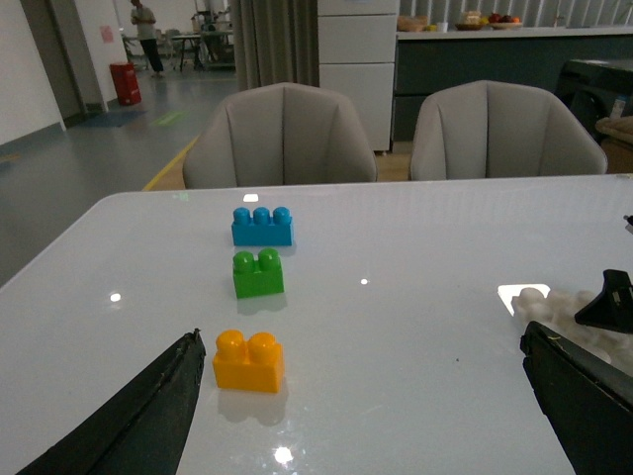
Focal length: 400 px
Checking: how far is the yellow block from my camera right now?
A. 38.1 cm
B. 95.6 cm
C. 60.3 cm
A
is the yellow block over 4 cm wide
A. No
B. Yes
B
